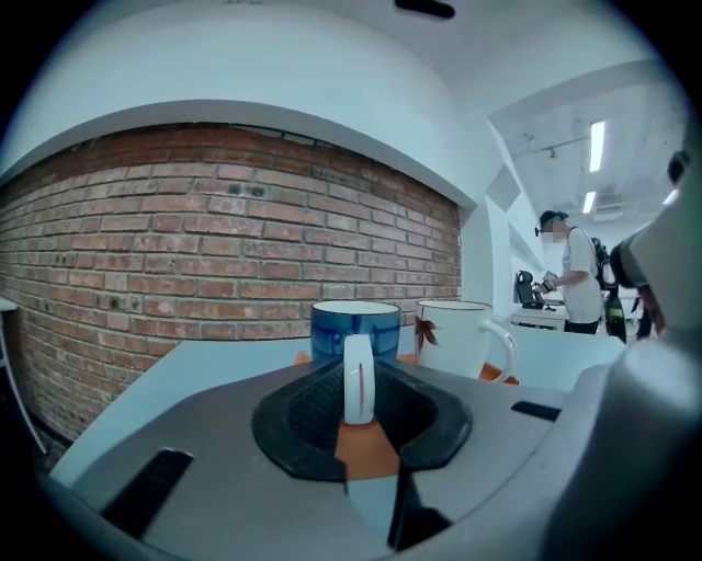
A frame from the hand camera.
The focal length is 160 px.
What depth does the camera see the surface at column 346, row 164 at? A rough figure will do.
around 55 cm

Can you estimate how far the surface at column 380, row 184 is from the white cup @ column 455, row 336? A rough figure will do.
around 67 cm

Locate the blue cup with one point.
column 354, row 327

